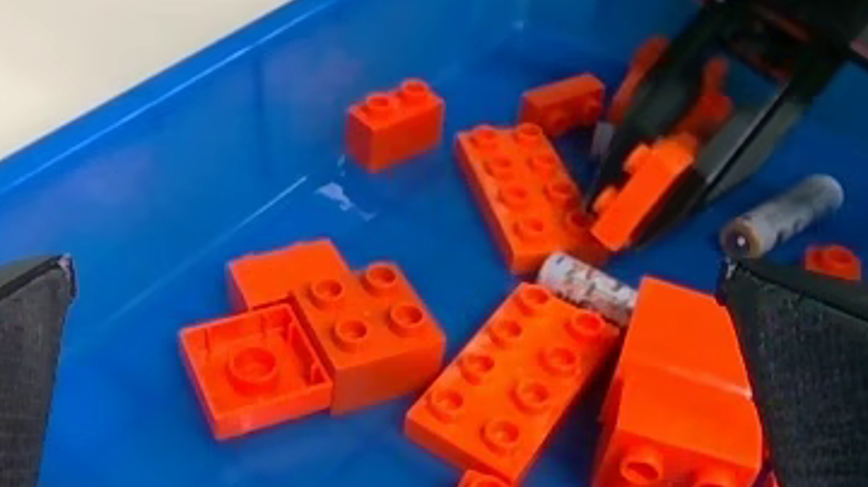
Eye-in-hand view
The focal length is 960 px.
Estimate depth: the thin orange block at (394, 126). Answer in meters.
The camera sees the thin orange block at (394, 126) at a depth of 0.309 meters.
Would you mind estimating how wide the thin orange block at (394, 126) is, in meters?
To fit around the thin orange block at (394, 126), the fingers should spread 0.024 meters.
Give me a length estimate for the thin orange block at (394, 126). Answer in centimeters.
Measured end to end, the thin orange block at (394, 126) is approximately 3.5 centimeters.
